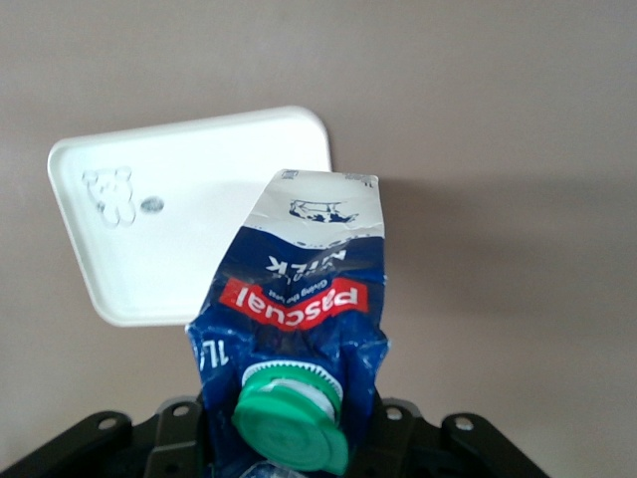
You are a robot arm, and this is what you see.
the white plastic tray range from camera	42.8 centimetres
